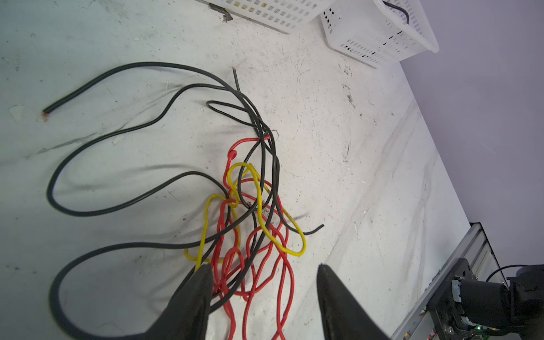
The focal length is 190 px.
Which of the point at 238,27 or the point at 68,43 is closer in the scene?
the point at 68,43

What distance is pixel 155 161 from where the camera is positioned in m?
0.161

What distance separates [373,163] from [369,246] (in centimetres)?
13.6

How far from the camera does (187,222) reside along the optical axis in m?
0.160

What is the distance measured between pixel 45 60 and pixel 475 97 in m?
0.811

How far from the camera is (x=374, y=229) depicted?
0.286 metres

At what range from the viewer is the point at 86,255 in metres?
0.124

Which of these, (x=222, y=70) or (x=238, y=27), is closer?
(x=222, y=70)

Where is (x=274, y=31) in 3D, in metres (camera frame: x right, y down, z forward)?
(0.011, -0.197, 0.297)

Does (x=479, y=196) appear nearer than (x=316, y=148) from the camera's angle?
No

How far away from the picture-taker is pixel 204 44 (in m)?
0.221

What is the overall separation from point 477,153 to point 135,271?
769 mm

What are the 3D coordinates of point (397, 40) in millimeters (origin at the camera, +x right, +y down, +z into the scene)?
(236, -215, 347)

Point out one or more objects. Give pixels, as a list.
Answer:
- cables (259, 194)

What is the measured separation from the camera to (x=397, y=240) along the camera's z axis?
1.006 ft

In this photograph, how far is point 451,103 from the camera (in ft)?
1.779

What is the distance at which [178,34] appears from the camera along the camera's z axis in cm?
20.6

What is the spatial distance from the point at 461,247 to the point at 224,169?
55.7 centimetres
